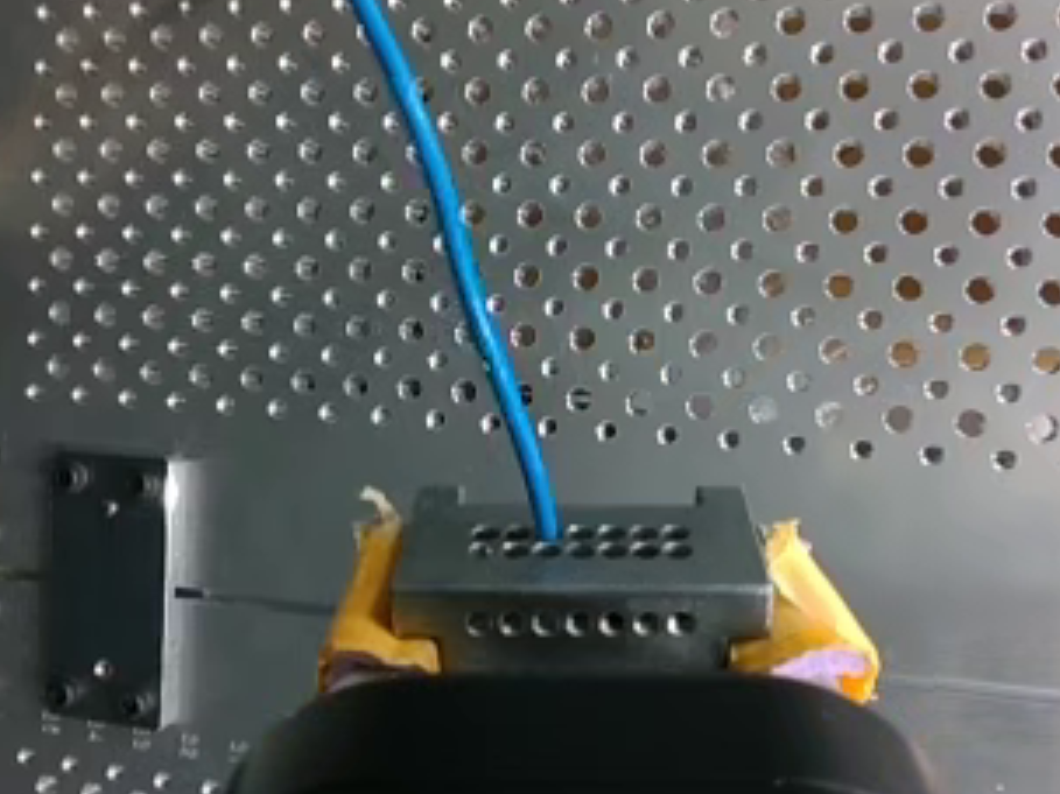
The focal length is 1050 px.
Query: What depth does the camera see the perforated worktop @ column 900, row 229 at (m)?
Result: approximately 0.319 metres
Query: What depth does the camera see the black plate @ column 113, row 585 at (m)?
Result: approximately 0.386 metres
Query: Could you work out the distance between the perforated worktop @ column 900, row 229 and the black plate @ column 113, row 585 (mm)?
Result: approximately 299 millimetres
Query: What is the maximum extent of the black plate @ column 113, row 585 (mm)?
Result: approximately 97 millimetres
